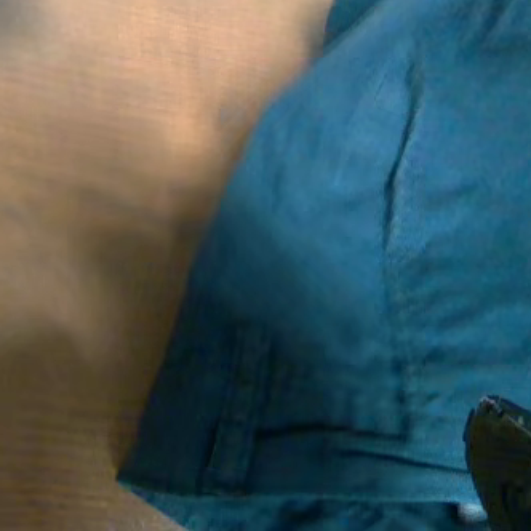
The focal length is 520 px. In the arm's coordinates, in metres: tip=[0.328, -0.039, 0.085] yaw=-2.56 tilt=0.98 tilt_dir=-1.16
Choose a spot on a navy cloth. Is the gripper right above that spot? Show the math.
Navy cloth: at (467, 245)
Going straight down, the gripper lands at: (151, 474)
Error right in the image: about 0.150 m
Error up in the image: about 0.110 m
Image right, in the arm's axes = (cos(yaw), sin(yaw)) = (cos(-2.56), sin(-2.56)) = (-0.836, -0.549)
Image up, in the arm's axes = (-sin(yaw), cos(yaw)) = (0.549, -0.836)
Move = error right * image right + error up * image up = 0.150 * (-0.836, -0.549) + 0.110 * (0.549, -0.836) = (-0.065, -0.174) m
New position = tip + move = (0.328, -0.039) + (-0.065, -0.174) = (0.263, -0.213) m
Distance to move = sqrt((-0.065)^2 + (-0.174)^2) = 0.186 m
Lined up (within 0.02 m)? 0.186 >= 0.02, so no
